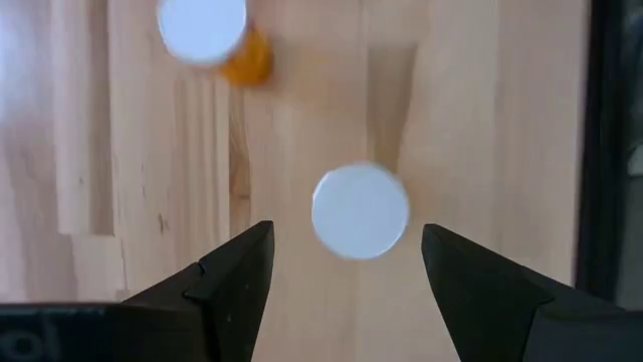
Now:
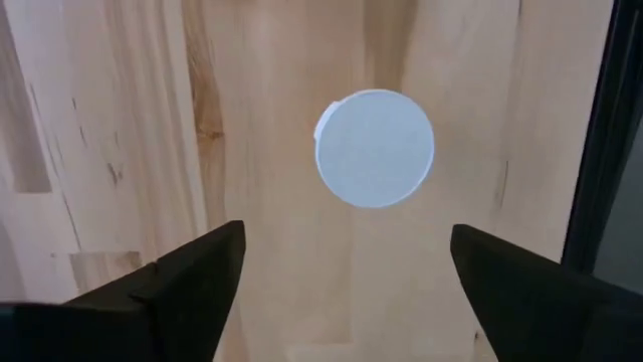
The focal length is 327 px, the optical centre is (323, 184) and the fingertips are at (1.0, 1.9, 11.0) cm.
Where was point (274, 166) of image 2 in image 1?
[289, 225]
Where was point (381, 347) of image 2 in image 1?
out of view
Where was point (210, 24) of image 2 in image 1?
[248, 113]
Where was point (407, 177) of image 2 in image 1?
[385, 236]
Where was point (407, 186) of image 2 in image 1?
[386, 243]
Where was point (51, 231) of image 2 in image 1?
[107, 269]
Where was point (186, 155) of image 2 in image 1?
[219, 211]
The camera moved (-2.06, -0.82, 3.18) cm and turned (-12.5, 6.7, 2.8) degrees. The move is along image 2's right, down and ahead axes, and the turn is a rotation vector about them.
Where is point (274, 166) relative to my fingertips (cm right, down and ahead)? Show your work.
Same point in image 1: (289, 225)
Lens distortion: small
Corrected for the turn = (289, 225) rotated by (12.5, -6.7, -2.8) degrees = (250, 156)
Parallax in x = 250 - 274 = -24 px
Pixels from centre = 250 - 323 = -73 px
Depth = (focal length * move right - pixels from centre * move ahead) / parallax = (327 * (-2.06) - (-73) * 3.18) / (-24) = (-673.62 - (-232.14)) / (-24) = -441.48 / (-24) = 18.4 cm
Right of the camera = (x - centre x) * depth / focal length = (274 - 323) * 18.4 / 327 = -2.8 cm
Down from the camera = (y - centre y) * depth / focal length = (166 - 184) * 18.4 / 327 = -1.0 cm
Offset = (right, down, depth) - fingertips = (-2.8, -1.0, 18.4) - (1.0, 1.9, 11.0) = (-3.8, -2.9, 7.4) cm
Is that point where the fingertips would close? no
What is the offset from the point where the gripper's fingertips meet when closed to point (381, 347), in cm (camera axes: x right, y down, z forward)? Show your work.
Same point in image 1: out of view, so can't triangulate
Estimated depth ~ 22.3 cm
Right of the camera = (x - centre x) * depth / focal length = (381 - 323) * 22.3 / 327 = 4.0 cm
Down from the camera = (y - centre y) * depth / focal length = (347 - 184) * 22.3 / 327 = 11.1 cm
Offset = (right, down, depth) - fingertips = (4.0, 11.1, 22.3) - (1.0, 1.9, 11.0) = (3.0, 9.2, 11.3) cm
Is that point where the fingertips would close? no
